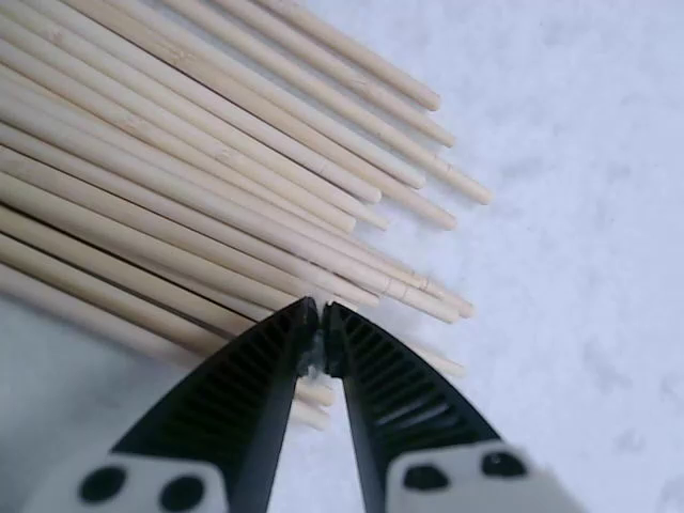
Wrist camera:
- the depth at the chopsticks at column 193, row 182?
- About 5.7 in.
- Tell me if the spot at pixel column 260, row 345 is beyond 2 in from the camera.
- Yes.
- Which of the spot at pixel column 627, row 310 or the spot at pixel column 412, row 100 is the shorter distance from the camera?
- The spot at pixel column 412, row 100.
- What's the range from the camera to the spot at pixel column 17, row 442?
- About 4.9 in.
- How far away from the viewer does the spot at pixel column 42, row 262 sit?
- About 5.1 in.
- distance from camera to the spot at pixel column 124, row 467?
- About 3.1 in.
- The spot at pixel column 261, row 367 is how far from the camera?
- About 4.2 in.
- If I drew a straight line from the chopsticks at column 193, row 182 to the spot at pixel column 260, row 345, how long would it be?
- About 2.3 in.
